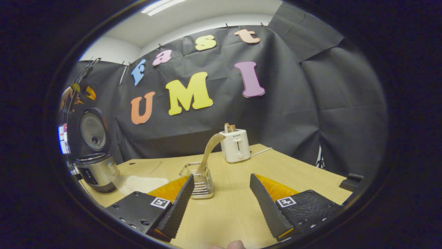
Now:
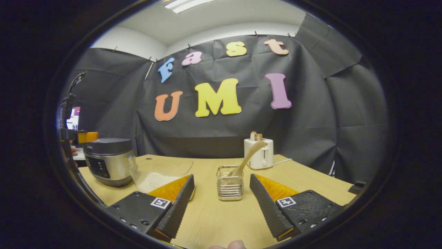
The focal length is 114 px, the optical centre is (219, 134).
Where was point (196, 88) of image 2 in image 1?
[167, 86]
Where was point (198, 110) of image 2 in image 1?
[171, 108]
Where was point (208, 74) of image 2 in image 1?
[178, 70]
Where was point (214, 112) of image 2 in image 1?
[187, 108]
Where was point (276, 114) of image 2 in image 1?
[250, 103]
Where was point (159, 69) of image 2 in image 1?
[132, 72]
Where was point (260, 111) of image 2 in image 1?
[232, 101]
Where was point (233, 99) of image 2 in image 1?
[204, 92]
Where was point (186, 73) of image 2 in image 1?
[157, 72]
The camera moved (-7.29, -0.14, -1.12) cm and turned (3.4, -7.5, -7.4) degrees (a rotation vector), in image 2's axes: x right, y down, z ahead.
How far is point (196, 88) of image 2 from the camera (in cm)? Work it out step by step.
Same point in image 1: (167, 86)
Lens distortion: too large to triangulate
Depth by eye ≈ 88.0 cm
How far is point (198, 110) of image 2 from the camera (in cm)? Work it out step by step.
Same point in image 1: (171, 108)
Lens distortion: too large to triangulate
Depth by eye ≈ 87.2 cm
